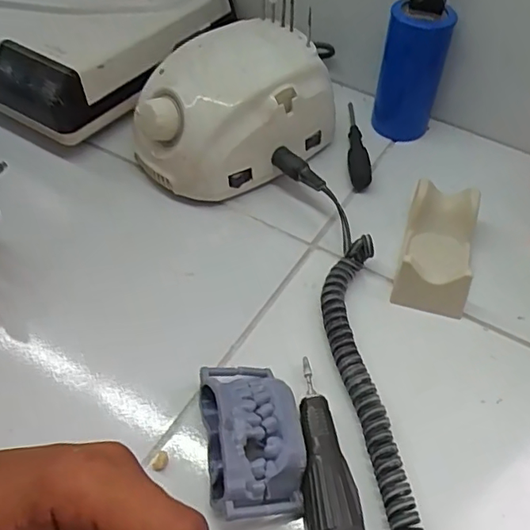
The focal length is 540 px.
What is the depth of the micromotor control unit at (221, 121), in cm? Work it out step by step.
Opposite edges: (133, 114), (335, 114)
True size ≈ 15.1 cm
Size in the image = 335 − 133 = 202 px
Distance from the camera = focal length × true size / size in the image = 540 × 15.1 / 202 = 40.4 cm
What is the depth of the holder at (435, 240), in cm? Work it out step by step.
Opposite edges: (466, 188), (438, 315)
True size ≈ 8.8 cm
Size in the image = √((466 − 438)² + (315 − 188)²) = 130 px
Distance from the camera = focal length × true size / size in the image = 540 × 8.8 / 130 = 36.6 cm
